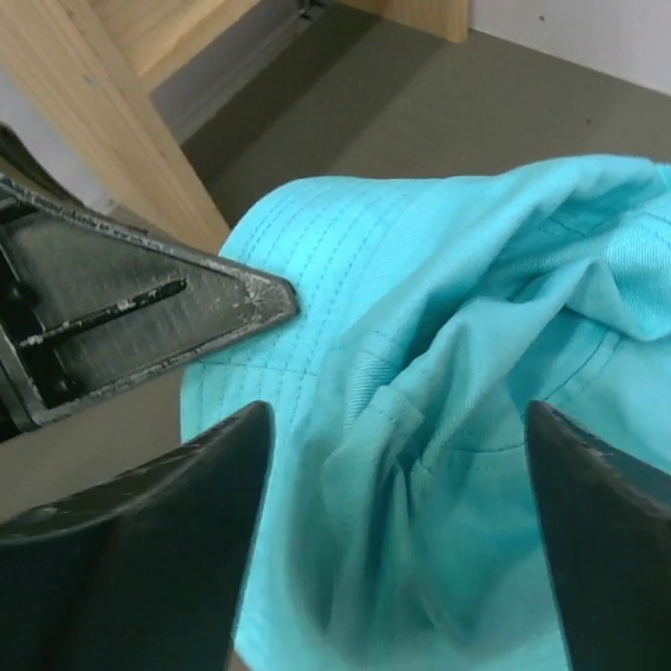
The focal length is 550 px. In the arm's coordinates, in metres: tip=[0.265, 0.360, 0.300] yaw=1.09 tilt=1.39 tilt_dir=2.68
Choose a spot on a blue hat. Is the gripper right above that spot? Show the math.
Blue hat: at (605, 287)
Going straight down, the gripper lands at: (444, 562)
Offset right in the image ≈ 0.062 m
Offset up in the image ≈ 0.038 m
Image right, in the arm's axes = (cos(yaw), sin(yaw)) = (cos(1.09), sin(1.09)) = (0.462, 0.887)
Image up, in the arm's axes = (-sin(yaw), cos(yaw)) = (-0.887, 0.462)
Move = offset right · image right + offset up · image up = 0.062 · (0.462, 0.887) + 0.038 · (-0.887, 0.462) = (-0.005, 0.073) m
New position = tip + move = (0.265, 0.360) + (-0.005, 0.073) = (0.260, 0.433) m
Distance to move = √((-0.005)² + 0.073²) = 0.073 m
Lined up (within 0.02 m)? 0.073 ≥ 0.02, so no
